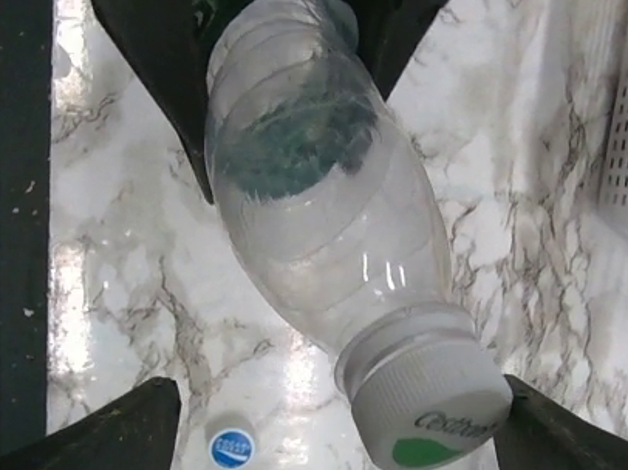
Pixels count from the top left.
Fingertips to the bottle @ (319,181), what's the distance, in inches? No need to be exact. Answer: 2
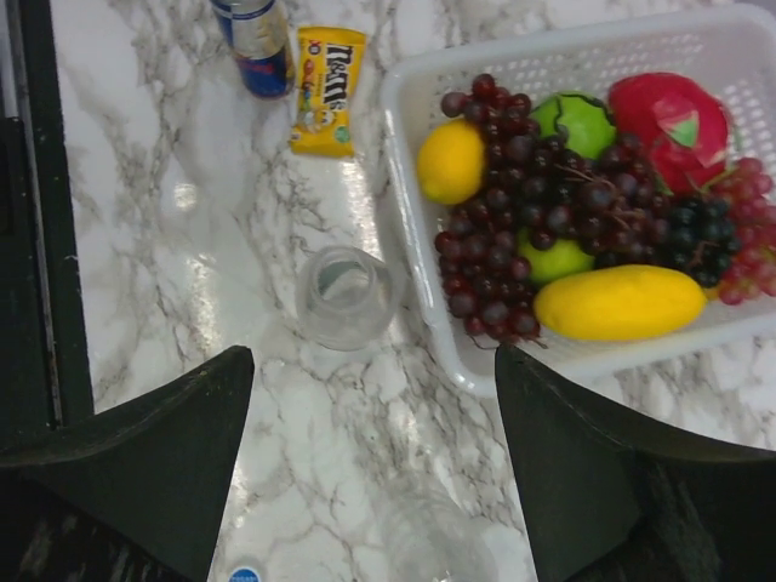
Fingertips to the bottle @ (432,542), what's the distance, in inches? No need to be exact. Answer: 13
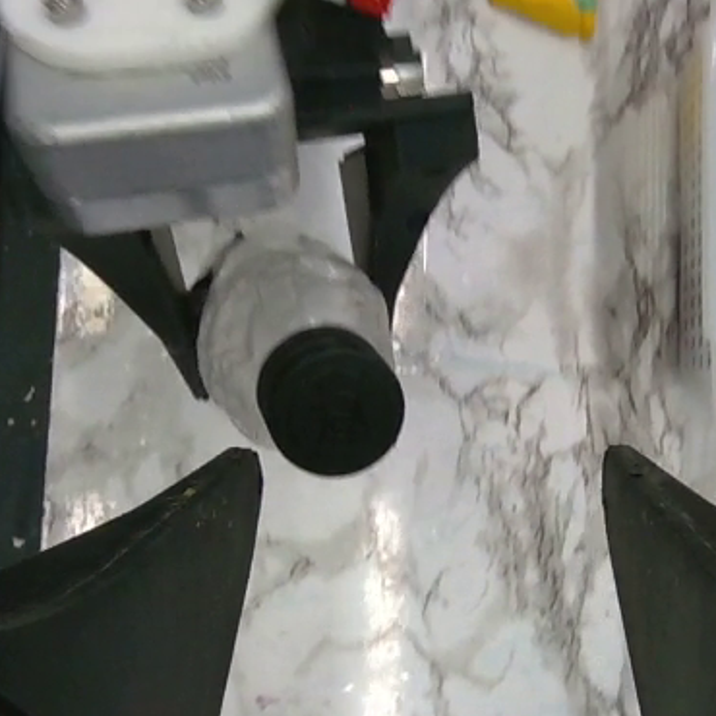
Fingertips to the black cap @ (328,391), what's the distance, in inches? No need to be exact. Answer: 1
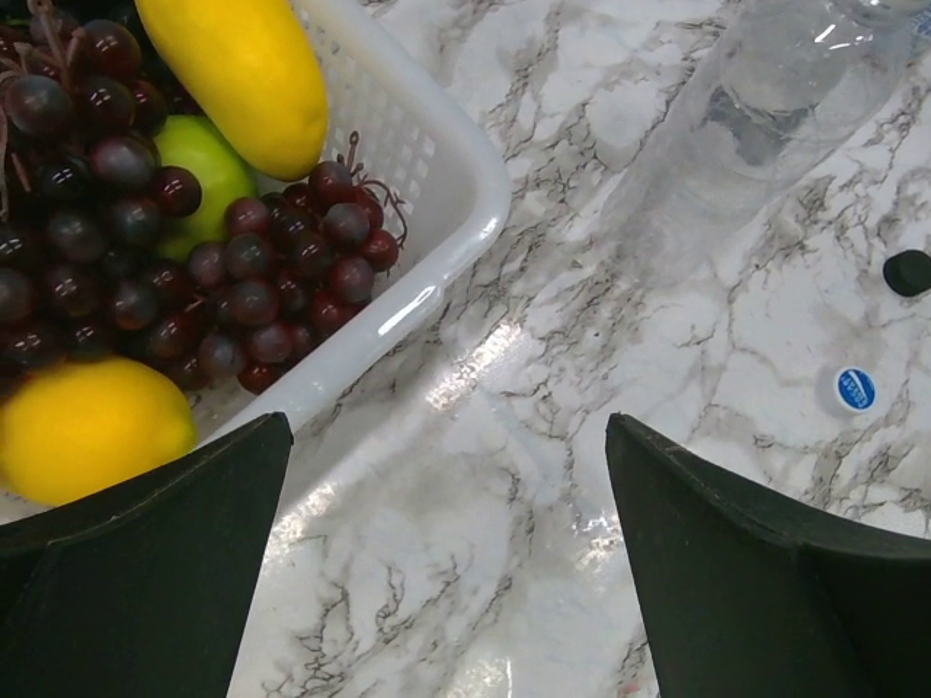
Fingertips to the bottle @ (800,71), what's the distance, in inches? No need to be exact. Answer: 7
